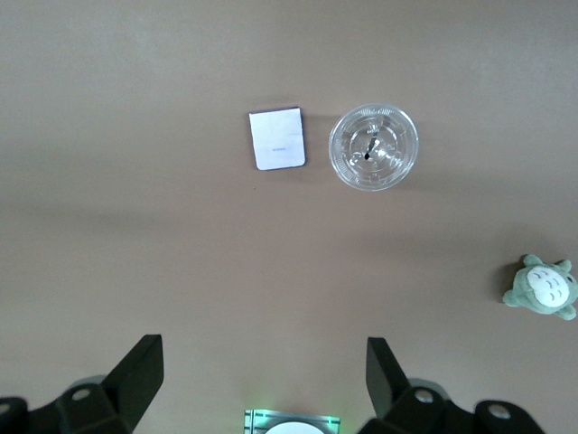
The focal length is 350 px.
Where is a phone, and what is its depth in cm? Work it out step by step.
Location: (277, 138)
Opposite edges: (274, 110), (282, 168)
Span in pixels = √((282 - 274)² + (168 - 110)²) = 59 px
Actual span ≈ 8.6 cm
Depth = focal length · actual span / span in pixels = 350 · 8.6 / 59 = 51.0 cm
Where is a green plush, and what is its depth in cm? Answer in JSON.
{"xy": [542, 287], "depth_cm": 52.7}
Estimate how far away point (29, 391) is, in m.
0.720
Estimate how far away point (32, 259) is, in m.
0.619
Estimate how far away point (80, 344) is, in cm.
67.6
